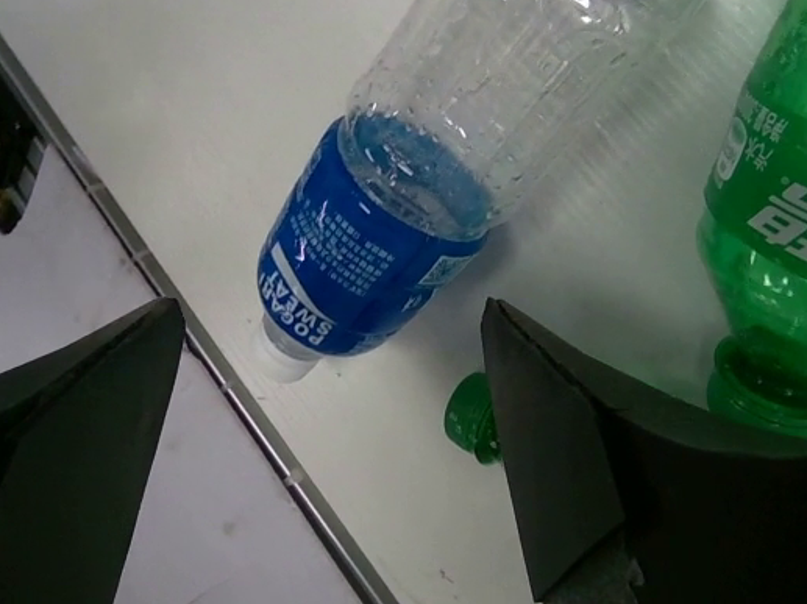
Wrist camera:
### Is the blue-labelled bottle at (x=519, y=49) sitting left or right of the green bottle at (x=779, y=223) in the photo?
left

### Direction in the image for moving the green bottle at (x=779, y=223) to the blue-labelled bottle at (x=519, y=49)? Answer up or down.
up

### would the gripper's fingertips end up short of the blue-labelled bottle at (x=519, y=49) after going 20 cm forward? True or false?
false

